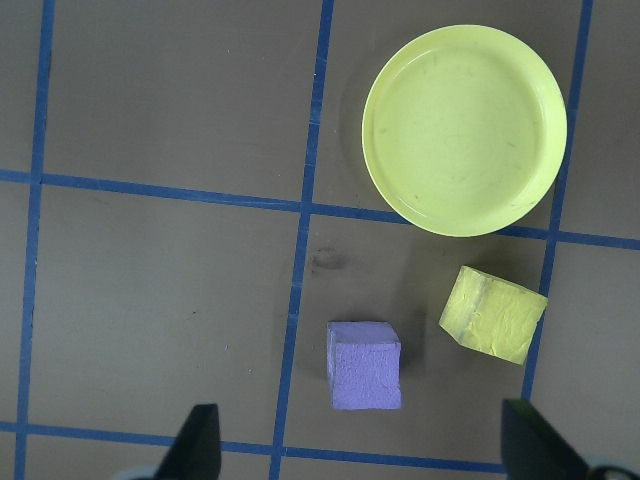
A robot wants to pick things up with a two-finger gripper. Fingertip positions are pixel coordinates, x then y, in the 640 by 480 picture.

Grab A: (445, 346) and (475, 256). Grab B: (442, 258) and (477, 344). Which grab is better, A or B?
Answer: A

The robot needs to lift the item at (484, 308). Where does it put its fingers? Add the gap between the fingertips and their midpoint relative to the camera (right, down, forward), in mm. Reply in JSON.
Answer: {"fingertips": [[464, 349], [520, 276]], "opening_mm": 82, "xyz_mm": [151, 66, 415]}

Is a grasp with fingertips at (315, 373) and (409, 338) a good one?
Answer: Yes

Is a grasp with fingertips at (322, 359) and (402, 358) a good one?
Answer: Yes

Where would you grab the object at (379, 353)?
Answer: [[318, 363], [404, 361]]

